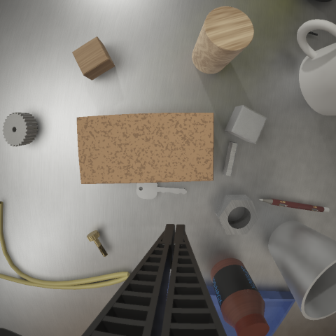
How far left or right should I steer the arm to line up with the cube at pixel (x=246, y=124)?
Right 0.060 metres.

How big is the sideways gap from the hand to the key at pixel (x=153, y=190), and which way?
Left 0.029 metres.

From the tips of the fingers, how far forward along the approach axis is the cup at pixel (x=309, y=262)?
0.021 metres.

